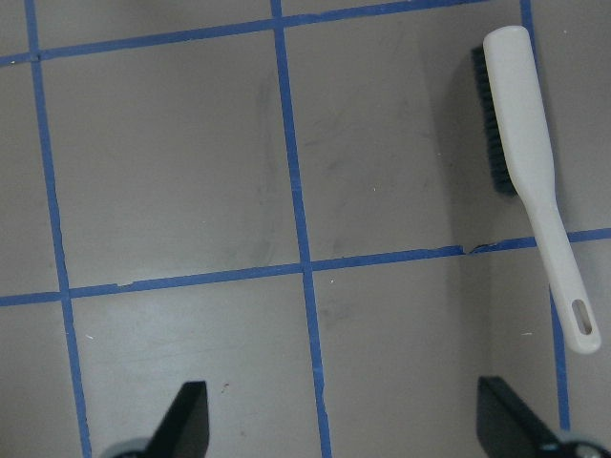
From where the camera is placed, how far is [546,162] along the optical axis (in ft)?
1.23

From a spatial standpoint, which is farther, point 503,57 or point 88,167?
point 88,167

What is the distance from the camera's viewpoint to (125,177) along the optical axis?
1.434 feet

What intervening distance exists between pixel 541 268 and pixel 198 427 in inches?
15.55

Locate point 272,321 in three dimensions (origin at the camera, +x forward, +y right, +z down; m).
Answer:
(0.440, -0.039, 0.095)

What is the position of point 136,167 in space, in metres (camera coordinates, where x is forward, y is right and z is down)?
(0.436, -0.172, -0.058)

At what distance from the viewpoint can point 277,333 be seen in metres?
0.44

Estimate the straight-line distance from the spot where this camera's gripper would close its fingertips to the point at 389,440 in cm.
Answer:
32.9

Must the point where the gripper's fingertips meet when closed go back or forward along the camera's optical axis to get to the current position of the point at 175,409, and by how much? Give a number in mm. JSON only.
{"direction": "back", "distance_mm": 36}

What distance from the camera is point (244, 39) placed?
0.43 meters

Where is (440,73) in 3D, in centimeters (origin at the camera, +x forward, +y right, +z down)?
(42.4, 12.4, -14.6)

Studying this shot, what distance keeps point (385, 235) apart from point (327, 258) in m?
0.06

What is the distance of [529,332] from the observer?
0.43m

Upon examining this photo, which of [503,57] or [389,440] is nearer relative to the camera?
[503,57]

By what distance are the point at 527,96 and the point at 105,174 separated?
396 mm

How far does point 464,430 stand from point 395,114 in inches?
12.65

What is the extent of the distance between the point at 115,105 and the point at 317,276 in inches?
10.28

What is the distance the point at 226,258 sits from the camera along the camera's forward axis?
1.438 ft

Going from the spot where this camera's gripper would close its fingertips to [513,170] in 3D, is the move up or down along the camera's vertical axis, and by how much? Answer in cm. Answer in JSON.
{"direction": "up", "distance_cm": 10.8}

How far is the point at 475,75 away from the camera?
0.42 metres

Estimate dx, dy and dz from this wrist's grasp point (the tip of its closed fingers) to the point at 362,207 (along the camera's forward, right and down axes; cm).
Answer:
(27.3, 3.9, -7.8)

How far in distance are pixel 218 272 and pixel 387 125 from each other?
0.22m

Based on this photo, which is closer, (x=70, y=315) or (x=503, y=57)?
(x=503, y=57)

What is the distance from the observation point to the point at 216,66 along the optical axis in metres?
0.43

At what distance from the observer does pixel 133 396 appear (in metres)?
0.45
